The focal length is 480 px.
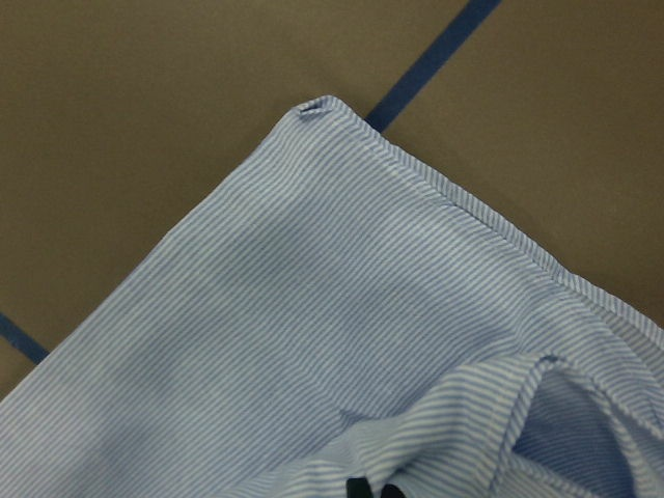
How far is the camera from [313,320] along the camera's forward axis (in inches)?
8.50

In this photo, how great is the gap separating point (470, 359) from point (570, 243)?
68 millimetres

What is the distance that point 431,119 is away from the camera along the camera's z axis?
207mm

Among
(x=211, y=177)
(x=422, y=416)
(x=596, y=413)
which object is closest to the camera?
(x=422, y=416)

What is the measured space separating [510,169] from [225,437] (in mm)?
177

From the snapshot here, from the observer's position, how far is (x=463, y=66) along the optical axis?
0.203 m

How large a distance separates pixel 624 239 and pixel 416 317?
98 mm

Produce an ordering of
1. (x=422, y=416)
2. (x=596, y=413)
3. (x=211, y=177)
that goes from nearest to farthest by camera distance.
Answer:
(x=422, y=416), (x=596, y=413), (x=211, y=177)

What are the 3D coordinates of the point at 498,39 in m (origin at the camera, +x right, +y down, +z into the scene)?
(0.069, -0.087, 0.200)

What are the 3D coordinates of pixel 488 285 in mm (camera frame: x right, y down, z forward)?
(65, 16, 203)

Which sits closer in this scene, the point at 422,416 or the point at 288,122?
the point at 422,416

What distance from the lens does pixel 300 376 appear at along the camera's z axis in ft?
0.720

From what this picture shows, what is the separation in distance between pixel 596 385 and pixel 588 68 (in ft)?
0.423

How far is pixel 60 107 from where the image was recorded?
217 millimetres

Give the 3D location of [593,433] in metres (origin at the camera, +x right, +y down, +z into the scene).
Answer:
(0.105, 0.075, 0.192)

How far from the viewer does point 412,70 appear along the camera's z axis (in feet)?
0.671

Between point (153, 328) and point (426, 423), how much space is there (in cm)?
13.0

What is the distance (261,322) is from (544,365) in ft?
0.384

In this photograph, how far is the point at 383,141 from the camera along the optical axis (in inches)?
7.94

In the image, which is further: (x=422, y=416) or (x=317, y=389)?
(x=317, y=389)

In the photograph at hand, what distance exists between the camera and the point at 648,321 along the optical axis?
0.201 meters

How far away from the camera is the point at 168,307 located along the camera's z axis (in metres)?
0.215

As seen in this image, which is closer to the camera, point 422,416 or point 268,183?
point 422,416
